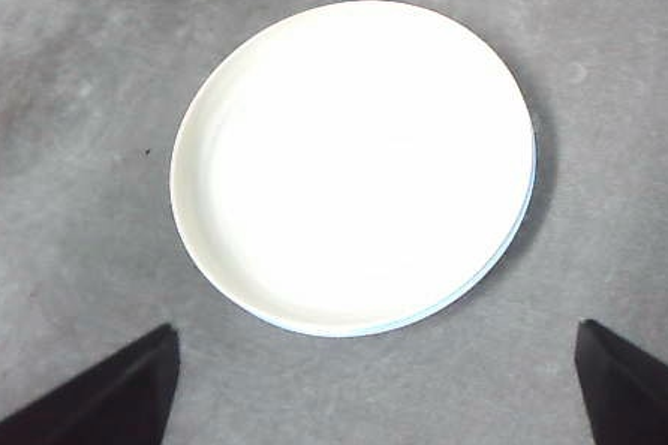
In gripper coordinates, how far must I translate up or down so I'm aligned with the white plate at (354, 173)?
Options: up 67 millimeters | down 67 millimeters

down 67 millimeters

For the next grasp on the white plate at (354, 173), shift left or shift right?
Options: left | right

left

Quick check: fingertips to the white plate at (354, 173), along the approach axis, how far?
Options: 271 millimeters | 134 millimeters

271 millimeters

